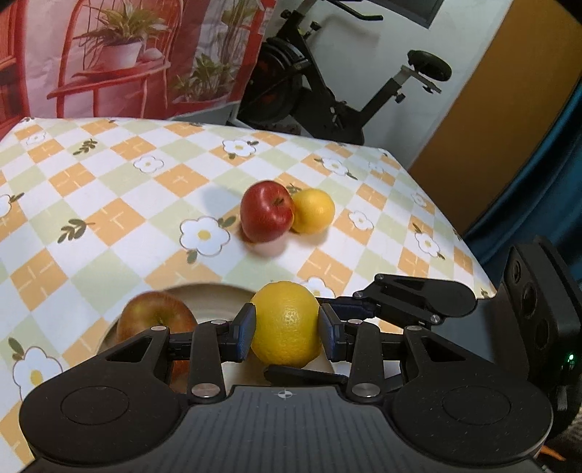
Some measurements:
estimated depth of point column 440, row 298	17 cm.
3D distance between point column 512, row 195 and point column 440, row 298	82 cm.
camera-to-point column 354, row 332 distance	11 cm.
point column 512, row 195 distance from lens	65 cm.
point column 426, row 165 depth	81 cm.
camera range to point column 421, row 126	119 cm.
